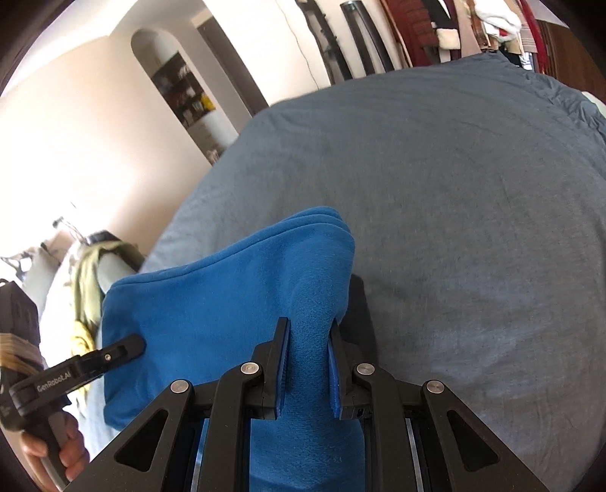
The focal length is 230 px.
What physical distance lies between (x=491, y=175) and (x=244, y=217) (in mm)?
425

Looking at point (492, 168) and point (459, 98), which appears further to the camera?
point (459, 98)

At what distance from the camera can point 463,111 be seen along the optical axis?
37.6 cm

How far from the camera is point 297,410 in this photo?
86mm

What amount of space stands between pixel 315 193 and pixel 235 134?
9.540ft

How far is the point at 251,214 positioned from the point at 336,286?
1.107ft

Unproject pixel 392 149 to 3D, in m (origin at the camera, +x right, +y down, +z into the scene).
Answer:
(0.157, -0.201, 0.370)

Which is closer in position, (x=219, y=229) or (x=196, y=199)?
(x=219, y=229)

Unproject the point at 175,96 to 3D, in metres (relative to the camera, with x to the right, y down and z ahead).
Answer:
(-1.932, -2.436, 2.429)

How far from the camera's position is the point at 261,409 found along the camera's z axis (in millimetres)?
61

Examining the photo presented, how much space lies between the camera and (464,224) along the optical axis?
224 millimetres

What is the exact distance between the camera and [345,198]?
0.334 meters

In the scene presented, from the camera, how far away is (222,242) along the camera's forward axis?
0.399 m

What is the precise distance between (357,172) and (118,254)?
984 mm

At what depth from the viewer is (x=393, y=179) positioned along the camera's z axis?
31.8cm

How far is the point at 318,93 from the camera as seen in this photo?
2.944 feet

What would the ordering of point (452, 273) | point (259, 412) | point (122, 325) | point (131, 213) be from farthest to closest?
point (131, 213) → point (452, 273) → point (122, 325) → point (259, 412)
